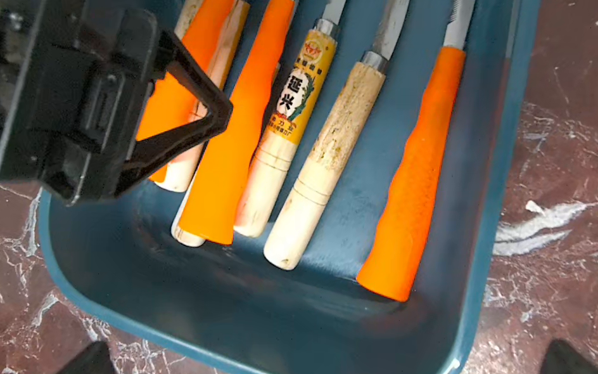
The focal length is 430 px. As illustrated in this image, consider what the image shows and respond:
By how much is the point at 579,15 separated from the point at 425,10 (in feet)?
0.30

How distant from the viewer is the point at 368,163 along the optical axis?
0.28m

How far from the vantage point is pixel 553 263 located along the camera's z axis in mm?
252

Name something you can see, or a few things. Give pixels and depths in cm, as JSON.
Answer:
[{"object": "shallow dark teal plastic tray", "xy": [94, 264], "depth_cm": 28.0}]

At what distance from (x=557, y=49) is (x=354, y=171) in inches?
5.63

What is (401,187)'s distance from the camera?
258mm

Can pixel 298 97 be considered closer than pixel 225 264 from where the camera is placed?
Yes

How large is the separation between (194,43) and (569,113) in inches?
9.14

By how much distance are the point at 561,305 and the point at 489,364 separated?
0.175 ft

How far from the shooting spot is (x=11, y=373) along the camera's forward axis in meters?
0.38

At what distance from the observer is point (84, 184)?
6.18 inches

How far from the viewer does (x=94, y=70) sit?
0.15 meters

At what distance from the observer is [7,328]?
1.229ft

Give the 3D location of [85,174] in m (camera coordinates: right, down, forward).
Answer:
(-0.074, -0.005, 0.155)

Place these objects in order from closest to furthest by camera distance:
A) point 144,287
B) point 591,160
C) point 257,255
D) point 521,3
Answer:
point 521,3 < point 591,160 < point 144,287 < point 257,255

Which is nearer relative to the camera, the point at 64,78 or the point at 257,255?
the point at 64,78

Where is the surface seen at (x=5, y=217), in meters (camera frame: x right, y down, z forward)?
(-0.238, 0.020, 0.372)

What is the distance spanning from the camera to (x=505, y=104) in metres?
0.19
